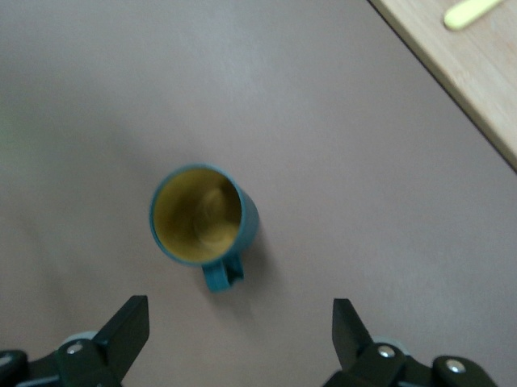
Along the approach axis only, how far from the fingertips to the cup at (x=203, y=218) in cm? Format: JSON
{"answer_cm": 18.9}
how to center the jaws on the cup at (x=203, y=218)? left or right, up or down, how much
[cm] Format: JSON Use signs: + is right and down.
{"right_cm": -5.4, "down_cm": -2.2}
What's the sideways correction so the jaws line up with the handle at (x=221, y=273) in cm? Format: JSON Count right as positive.
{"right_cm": -2.2}
How far forward of the tool tip is the handle at (x=221, y=273), along the tool axis in cm? Format: JSON
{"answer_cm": 9.1}
